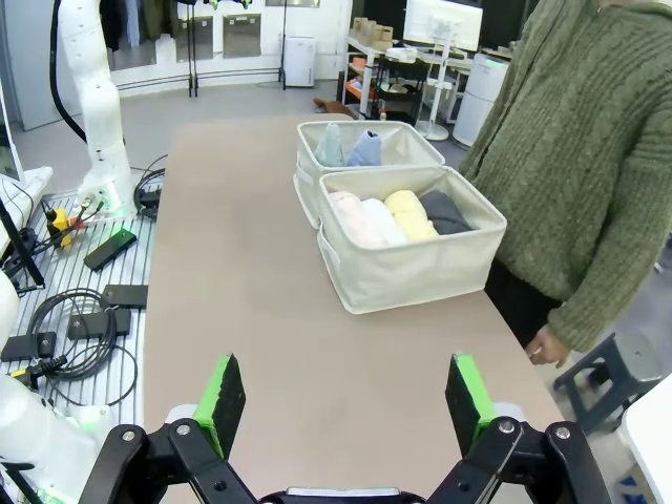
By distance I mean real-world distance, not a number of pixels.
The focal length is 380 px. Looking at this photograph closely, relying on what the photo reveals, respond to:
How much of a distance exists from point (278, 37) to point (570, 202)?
4.207 m

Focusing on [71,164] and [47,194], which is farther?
[71,164]

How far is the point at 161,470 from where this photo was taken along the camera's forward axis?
86 mm

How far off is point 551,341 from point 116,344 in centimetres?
81.8

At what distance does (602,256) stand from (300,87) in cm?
414.9

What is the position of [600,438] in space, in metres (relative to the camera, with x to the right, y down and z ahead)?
(1.226, 0.825, 1.340)

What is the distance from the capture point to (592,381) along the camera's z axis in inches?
60.42

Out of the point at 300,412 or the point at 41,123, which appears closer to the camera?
the point at 300,412

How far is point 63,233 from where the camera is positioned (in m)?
0.830

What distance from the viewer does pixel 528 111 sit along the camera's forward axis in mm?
577

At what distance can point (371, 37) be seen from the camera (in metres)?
2.943

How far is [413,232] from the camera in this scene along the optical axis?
0.670 m

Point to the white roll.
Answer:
(381, 222)

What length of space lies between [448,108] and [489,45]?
1.892 m

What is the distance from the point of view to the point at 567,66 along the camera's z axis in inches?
18.95

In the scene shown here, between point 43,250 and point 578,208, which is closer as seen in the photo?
point 578,208

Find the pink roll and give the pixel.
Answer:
[347,214]

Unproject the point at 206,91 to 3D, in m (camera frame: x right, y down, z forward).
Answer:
(-1.449, -1.878, 3.773)

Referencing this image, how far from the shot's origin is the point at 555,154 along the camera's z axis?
52.9 cm
